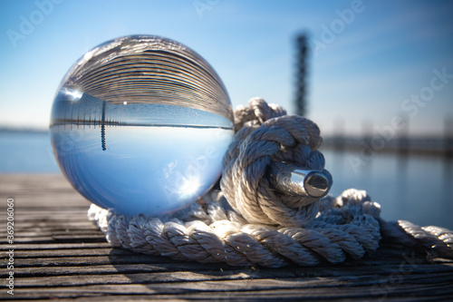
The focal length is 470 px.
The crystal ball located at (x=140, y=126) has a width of 90 millimeters.
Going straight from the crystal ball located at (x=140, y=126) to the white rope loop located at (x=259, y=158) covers 59 millimeters.
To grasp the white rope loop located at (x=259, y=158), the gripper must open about 58 millimeters.
